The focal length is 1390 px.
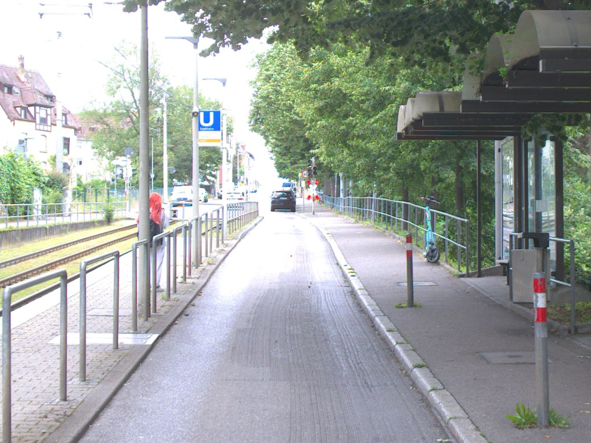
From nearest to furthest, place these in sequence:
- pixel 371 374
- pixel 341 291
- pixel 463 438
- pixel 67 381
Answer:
pixel 463 438 < pixel 67 381 < pixel 371 374 < pixel 341 291

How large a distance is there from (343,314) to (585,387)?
718 centimetres

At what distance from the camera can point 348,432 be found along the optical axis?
9.05 meters

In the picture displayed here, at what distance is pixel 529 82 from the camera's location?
35.6 ft

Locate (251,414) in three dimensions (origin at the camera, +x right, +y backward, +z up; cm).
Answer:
(-30, -955, -131)

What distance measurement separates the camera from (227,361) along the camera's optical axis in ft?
41.0

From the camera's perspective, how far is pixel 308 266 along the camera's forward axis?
26.1m

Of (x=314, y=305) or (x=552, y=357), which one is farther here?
(x=314, y=305)

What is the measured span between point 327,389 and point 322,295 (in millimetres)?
9742

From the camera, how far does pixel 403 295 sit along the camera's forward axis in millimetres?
19675

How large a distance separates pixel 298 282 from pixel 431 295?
3668 mm

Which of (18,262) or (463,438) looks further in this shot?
(18,262)

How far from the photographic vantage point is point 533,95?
12316 mm

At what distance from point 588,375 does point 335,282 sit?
12.0 m

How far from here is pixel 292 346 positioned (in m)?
13.7

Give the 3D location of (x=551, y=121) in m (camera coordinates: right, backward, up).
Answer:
(2.91, -15.84, 1.13)

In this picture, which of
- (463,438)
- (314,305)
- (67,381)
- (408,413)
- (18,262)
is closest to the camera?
(463,438)

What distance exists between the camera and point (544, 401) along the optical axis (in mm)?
9804

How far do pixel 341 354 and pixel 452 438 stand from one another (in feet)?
14.6

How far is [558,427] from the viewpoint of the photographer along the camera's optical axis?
855 centimetres

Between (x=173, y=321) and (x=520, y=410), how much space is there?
7209 millimetres

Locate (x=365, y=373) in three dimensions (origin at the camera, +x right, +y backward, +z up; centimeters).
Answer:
(61, -1198, -130)

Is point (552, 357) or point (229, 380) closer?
point (229, 380)
